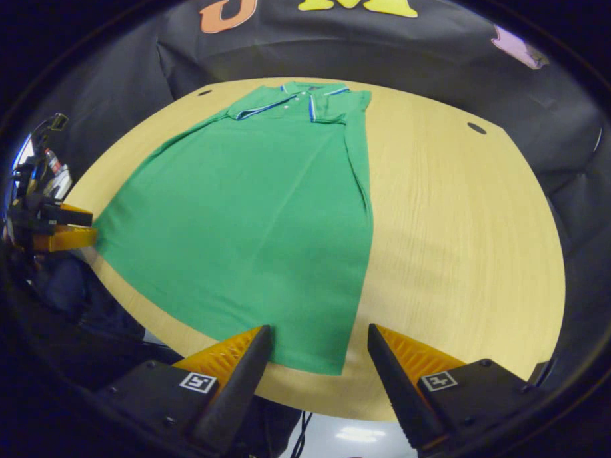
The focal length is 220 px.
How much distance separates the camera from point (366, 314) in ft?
0.499

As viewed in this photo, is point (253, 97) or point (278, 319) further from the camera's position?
point (253, 97)

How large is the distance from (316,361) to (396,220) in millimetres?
164

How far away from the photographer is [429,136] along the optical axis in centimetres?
29.5

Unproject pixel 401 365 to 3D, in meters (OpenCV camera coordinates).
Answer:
(0.048, 0.078, 0.079)

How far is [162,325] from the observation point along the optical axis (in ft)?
0.501

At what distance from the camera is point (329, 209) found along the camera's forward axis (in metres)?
0.213

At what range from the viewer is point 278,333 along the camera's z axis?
14.8 centimetres

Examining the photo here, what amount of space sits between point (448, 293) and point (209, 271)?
8.69 inches

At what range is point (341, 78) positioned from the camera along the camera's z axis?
511 mm

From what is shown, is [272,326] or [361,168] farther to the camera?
[361,168]

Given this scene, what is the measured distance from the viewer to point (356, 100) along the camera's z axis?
1.227 feet

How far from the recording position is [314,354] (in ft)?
0.449

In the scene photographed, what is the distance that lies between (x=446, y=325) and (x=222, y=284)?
202mm

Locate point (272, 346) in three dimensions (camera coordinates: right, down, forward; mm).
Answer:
(-27, 103, 142)

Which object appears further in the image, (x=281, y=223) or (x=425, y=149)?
(x=425, y=149)

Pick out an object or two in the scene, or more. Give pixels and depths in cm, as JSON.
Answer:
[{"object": "table", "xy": [462, 245], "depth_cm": 17.7}, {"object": "shirt", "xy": [262, 212], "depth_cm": 21.6}]
